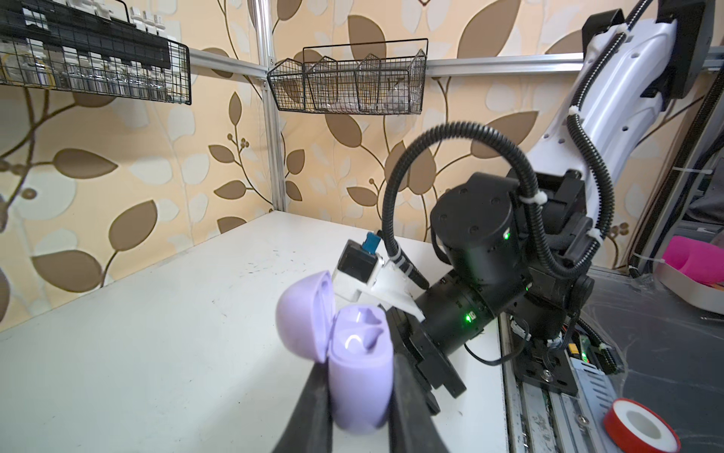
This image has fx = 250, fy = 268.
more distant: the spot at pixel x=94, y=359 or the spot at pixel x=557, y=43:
The spot at pixel x=557, y=43.
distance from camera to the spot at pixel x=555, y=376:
33 centimetres.
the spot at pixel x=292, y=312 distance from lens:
8 centimetres.
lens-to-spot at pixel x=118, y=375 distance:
32 centimetres.
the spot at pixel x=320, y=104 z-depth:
69 centimetres.
